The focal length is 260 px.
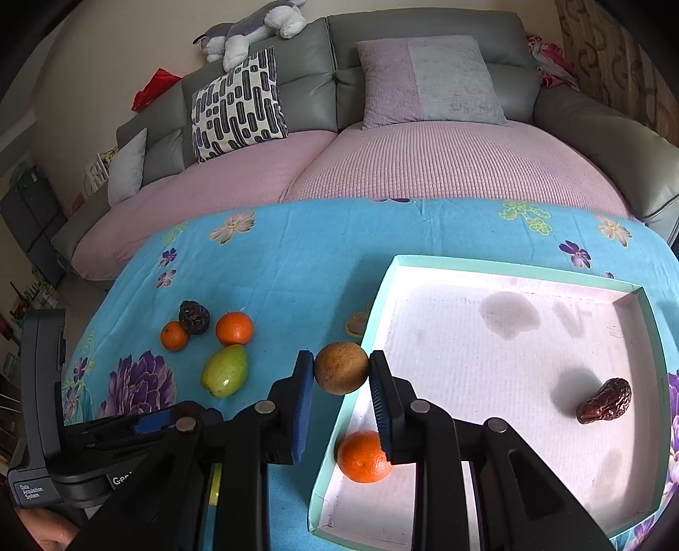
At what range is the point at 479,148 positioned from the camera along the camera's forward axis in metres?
0.403

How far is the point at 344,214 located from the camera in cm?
34.3

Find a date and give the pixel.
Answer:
(604, 401)

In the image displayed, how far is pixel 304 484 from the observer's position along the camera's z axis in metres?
0.149

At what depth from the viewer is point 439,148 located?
428 millimetres

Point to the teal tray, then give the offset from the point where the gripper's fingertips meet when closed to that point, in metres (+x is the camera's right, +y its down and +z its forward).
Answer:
(382, 297), offset (0.035, -0.032, 0.081)

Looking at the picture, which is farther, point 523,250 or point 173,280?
point 173,280

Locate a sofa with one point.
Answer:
(425,170)

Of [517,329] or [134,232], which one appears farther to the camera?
[134,232]

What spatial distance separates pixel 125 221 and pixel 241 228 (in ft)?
2.590

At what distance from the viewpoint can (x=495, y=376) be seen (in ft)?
0.545

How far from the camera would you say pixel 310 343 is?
0.753 feet

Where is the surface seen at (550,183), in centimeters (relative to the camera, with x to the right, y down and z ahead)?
(36.8, -18.8, 30.9)

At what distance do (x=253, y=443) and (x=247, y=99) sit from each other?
3.161 ft

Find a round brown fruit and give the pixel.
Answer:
(340,369)

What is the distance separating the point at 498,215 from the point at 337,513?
1.172 feet

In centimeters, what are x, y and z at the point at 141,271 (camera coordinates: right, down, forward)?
(-37.2, -3.9, 39.0)

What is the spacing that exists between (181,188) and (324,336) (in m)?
0.750

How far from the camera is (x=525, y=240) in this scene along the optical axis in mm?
243

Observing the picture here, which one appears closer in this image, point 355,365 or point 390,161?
point 355,365

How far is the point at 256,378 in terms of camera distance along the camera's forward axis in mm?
216
